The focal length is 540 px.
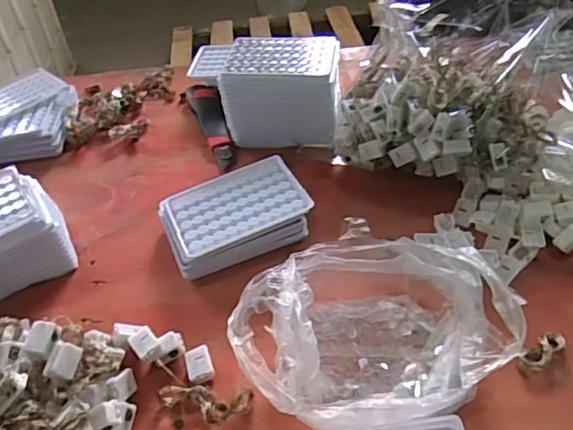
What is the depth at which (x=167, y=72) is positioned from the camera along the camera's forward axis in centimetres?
79.4

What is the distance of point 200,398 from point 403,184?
315mm

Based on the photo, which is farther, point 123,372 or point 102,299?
point 102,299

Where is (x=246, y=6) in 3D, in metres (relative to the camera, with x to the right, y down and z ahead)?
(-0.163, -0.844, 2.186)

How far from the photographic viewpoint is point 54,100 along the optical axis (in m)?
0.716

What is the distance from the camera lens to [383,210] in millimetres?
567

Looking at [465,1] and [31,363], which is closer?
[31,363]

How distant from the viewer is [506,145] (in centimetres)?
52.0

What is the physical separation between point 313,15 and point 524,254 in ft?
5.573

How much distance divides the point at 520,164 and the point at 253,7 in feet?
6.110

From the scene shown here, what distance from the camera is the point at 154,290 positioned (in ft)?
1.708

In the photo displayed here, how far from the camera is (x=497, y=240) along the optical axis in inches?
20.25

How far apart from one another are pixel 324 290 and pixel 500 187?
0.709 feet

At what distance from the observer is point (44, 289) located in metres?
0.528

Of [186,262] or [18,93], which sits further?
[18,93]

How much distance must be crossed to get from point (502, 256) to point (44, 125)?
21.87 inches

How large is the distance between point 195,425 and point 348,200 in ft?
0.916

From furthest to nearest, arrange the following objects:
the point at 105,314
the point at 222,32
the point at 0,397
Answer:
the point at 222,32 → the point at 105,314 → the point at 0,397

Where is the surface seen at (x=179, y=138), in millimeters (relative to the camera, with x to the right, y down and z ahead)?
(-137, -98, 690)

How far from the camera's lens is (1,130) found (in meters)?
0.676

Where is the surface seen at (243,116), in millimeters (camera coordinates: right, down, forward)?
(-50, -116, 636)

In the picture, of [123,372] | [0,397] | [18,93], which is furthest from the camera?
[18,93]

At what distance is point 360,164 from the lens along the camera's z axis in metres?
0.606
